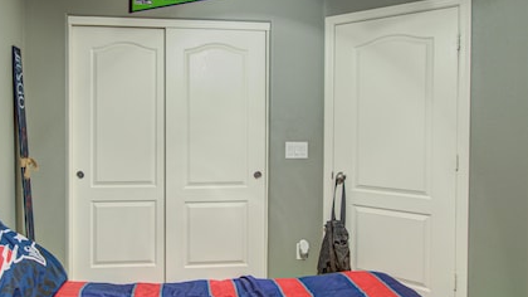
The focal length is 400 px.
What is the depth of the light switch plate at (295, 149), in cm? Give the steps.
Opposite edges: (284, 150), (308, 150)
Physical size ≈ 18.3 cm
Apparent size = 308 - 284 = 24 px
Depth = focal length × physical size / apparent size = 400 × 18.3 / 24 = 305.0 cm
